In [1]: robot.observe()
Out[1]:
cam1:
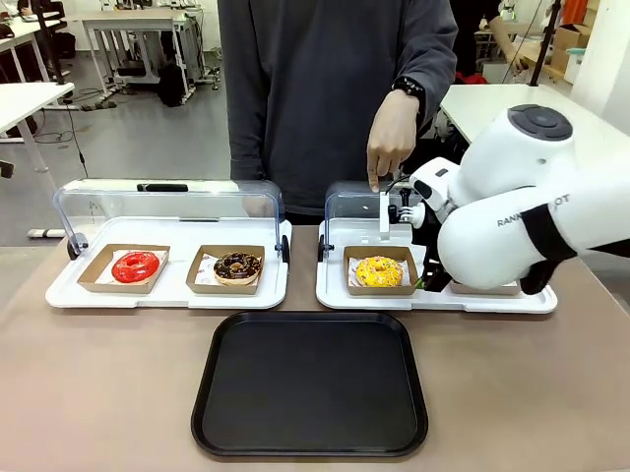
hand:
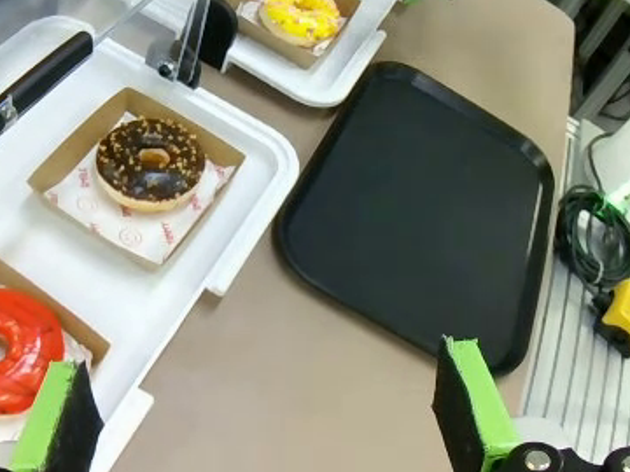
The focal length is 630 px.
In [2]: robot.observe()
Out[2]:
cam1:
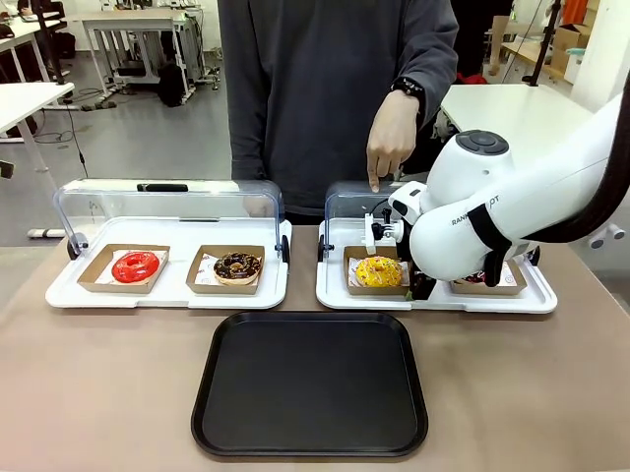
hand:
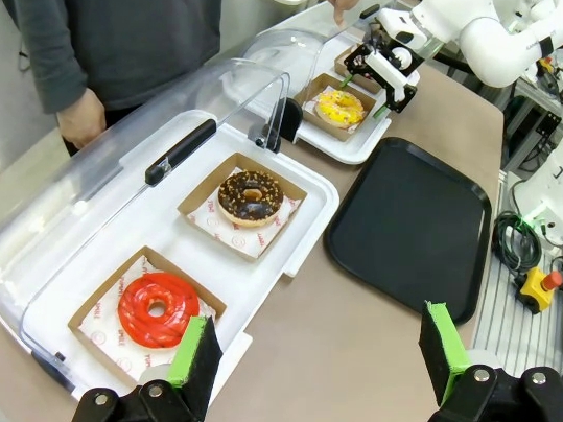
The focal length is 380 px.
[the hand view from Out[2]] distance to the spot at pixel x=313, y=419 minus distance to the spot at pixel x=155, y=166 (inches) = 3
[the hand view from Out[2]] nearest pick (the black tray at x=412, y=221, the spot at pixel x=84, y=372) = spot at pixel x=84, y=372
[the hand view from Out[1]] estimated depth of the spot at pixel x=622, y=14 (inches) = 74
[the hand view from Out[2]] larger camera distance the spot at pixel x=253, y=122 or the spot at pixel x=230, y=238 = spot at pixel x=253, y=122
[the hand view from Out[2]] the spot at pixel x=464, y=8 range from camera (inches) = 20
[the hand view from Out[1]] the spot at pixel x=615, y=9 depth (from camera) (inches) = 74
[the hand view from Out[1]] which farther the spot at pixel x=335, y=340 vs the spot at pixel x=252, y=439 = spot at pixel x=335, y=340
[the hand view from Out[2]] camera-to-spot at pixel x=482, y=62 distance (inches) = 21
